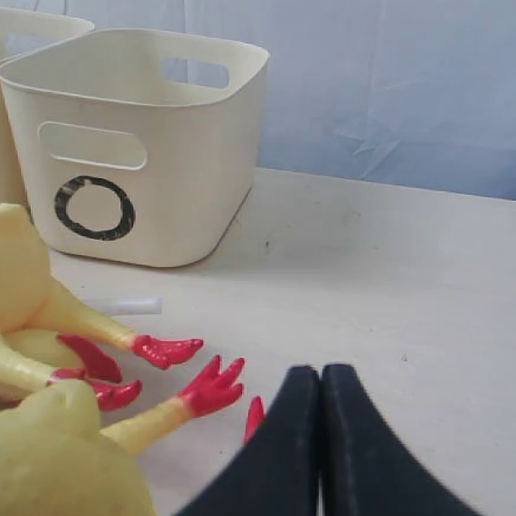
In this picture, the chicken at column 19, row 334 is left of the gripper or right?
left

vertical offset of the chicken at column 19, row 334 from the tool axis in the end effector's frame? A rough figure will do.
8cm down

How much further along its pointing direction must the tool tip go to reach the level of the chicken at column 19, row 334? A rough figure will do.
around 19cm

